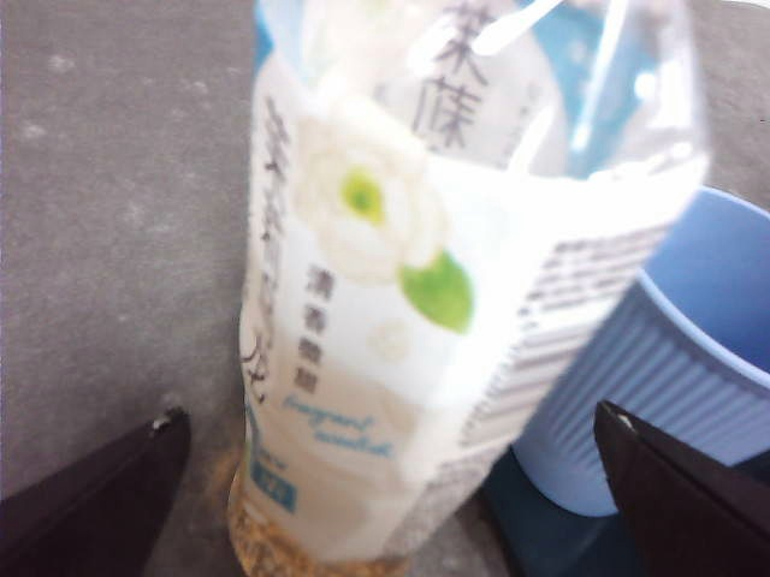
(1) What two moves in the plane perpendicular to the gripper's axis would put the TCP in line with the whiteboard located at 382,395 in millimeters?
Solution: This photo doesn't show any whiteboard.
